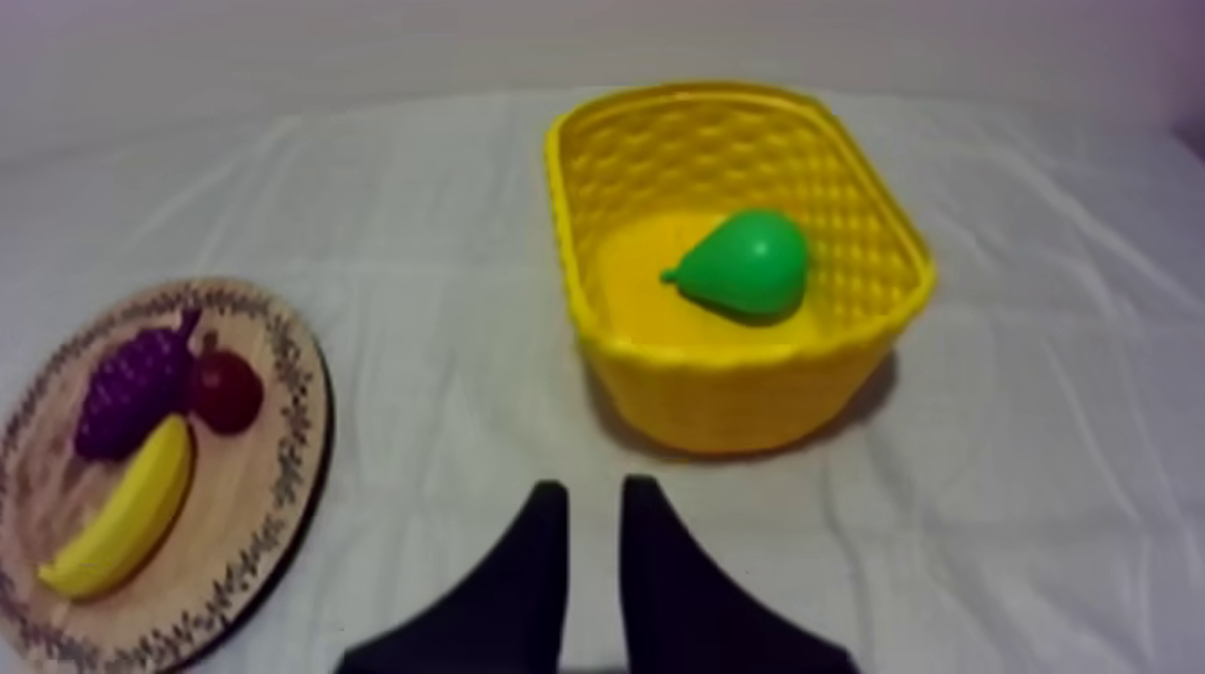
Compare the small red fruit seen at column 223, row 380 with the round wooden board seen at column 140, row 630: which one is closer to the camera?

the round wooden board

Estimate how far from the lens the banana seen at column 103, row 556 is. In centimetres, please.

around 30.3 cm

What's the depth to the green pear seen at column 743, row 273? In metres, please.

around 0.395 m

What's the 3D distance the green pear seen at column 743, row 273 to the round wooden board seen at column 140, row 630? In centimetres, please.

around 40.6 cm

